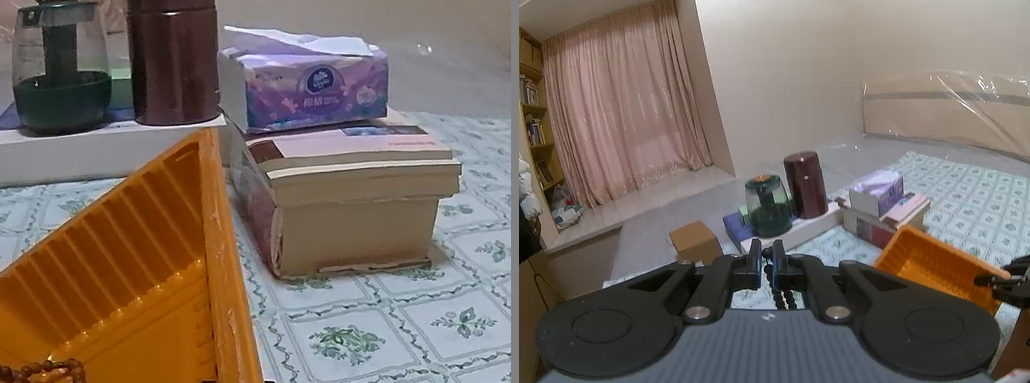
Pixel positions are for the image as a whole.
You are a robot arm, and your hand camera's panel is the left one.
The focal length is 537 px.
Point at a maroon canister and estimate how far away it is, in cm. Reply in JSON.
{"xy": [174, 47], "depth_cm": 58.3}
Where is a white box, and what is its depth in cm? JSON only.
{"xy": [95, 150], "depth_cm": 60.1}
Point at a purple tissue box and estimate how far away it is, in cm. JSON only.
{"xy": [310, 86], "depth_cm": 42.3}
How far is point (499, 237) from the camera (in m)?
0.49
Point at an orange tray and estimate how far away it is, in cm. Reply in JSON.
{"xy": [124, 286], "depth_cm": 33.5}
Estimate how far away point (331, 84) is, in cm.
42.6
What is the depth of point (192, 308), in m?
0.27
